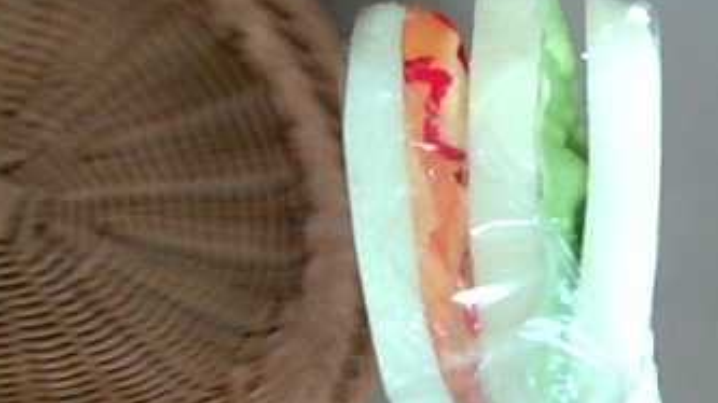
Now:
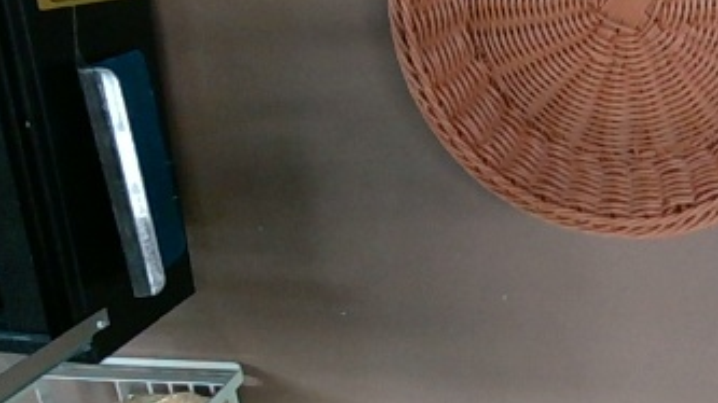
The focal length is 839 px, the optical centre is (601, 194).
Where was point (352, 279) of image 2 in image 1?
out of view
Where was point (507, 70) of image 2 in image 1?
out of view
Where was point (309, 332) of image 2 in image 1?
out of view
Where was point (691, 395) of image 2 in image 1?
out of view
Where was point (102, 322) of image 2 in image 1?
out of view
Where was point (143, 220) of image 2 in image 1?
out of view
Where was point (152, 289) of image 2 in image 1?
out of view
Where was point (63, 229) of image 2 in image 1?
out of view
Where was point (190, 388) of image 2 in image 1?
out of view
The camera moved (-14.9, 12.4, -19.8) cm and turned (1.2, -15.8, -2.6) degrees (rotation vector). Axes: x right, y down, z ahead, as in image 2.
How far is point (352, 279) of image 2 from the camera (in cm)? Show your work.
In image 1: out of view, so can't triangulate
Estimated depth ~ 66.2 cm
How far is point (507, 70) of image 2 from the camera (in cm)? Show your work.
In image 1: out of view, so can't triangulate
Estimated depth ~ 56.9 cm
